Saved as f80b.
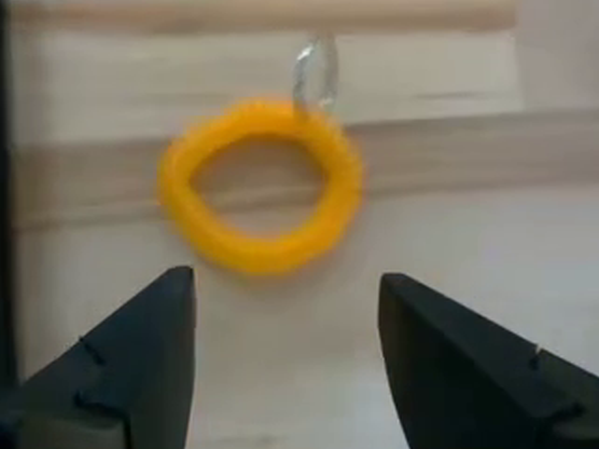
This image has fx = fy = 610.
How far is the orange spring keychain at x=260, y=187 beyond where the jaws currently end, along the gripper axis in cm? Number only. 7.7
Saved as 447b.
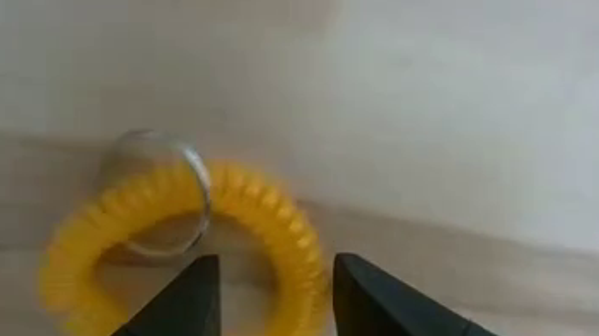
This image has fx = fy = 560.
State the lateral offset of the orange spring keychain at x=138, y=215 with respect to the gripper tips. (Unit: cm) left by 2.9
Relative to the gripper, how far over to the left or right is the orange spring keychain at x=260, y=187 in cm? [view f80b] left by 0.4
